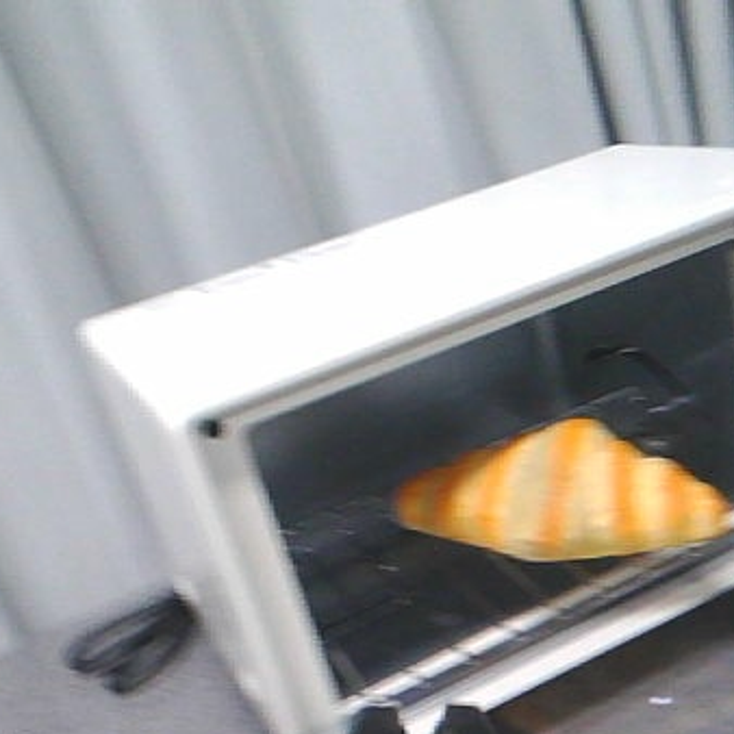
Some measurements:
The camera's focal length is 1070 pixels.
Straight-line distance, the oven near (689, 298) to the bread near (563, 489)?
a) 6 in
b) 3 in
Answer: a
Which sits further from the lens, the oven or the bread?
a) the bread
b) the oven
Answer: b
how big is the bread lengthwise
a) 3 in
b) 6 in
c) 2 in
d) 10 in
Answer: b
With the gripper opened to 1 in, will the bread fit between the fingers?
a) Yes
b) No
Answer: b
